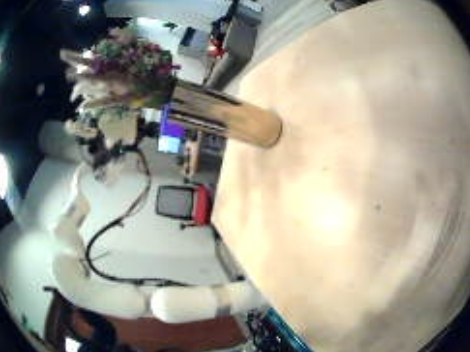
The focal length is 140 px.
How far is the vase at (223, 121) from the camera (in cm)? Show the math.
True span ≈ 8.8 cm
Edges: (220, 135), (231, 97)
Span in pixels = sqrt((231 - 220)^2 + (135 - 97)^2) = 40 px
Distance = focal length * true span / span in pixels = 140 * 8.8 / 40 = 30.8 cm
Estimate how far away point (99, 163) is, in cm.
28.9
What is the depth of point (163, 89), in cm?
25.8
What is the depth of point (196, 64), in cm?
335.0
